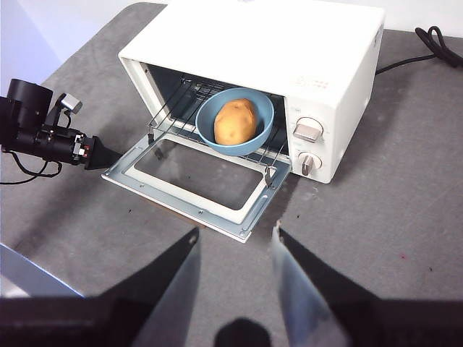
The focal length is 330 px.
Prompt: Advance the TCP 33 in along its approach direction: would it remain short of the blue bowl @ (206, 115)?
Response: No.

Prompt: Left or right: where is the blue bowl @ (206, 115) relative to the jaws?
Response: Left.

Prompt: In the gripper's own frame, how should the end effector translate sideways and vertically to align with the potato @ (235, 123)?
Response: 0.1 in to the left; 1.3 in down.

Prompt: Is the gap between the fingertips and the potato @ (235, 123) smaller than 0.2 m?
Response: No.

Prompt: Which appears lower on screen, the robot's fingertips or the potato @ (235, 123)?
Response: The robot's fingertips.

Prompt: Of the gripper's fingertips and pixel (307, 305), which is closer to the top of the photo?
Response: The gripper's fingertips.

